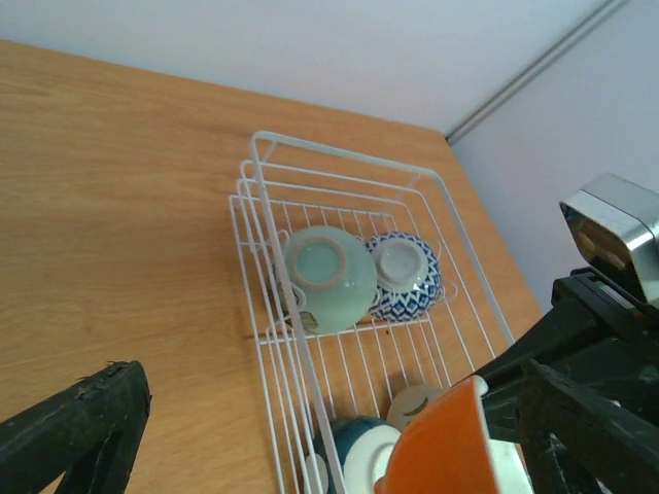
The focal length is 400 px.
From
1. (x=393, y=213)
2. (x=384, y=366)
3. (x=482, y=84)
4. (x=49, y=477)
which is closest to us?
(x=49, y=477)

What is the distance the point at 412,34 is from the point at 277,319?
492 mm

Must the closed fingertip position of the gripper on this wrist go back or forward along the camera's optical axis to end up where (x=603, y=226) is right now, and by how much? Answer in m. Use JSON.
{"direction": "forward", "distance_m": 0.057}

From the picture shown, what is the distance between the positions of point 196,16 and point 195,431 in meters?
0.455

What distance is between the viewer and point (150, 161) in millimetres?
451

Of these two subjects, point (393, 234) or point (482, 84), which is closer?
point (393, 234)

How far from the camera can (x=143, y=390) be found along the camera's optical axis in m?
0.094

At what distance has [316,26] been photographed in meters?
0.553

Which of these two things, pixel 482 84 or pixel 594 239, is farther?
pixel 482 84

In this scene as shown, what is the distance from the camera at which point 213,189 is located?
482 millimetres

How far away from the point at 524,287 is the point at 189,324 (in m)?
0.688

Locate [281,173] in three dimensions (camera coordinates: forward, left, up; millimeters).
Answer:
(562, 62, 98)

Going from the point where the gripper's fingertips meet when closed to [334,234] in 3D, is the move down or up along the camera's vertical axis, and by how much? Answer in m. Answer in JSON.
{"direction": "up", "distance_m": 0.044}

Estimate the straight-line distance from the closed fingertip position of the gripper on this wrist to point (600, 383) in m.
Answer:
0.132

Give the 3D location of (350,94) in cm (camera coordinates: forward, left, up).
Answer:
(71.4, -4.3, 26.6)

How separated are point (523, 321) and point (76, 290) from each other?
0.716 metres

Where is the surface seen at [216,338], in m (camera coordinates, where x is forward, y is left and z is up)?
(0.394, 0.107, -0.092)

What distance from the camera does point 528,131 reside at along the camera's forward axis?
86.3cm

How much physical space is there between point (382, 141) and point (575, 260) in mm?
463

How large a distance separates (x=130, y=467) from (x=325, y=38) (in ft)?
1.973

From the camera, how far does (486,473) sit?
0.115 metres

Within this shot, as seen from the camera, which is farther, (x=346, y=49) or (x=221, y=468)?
(x=346, y=49)

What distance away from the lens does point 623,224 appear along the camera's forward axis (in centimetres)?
14.7

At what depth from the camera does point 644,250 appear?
14.5 centimetres

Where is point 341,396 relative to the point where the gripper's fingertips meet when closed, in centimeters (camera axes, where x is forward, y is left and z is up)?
(34.6, -1.6, -13.4)

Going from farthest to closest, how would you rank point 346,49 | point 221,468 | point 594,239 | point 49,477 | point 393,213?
point 393,213
point 346,49
point 221,468
point 594,239
point 49,477

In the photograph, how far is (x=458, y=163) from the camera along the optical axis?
929mm
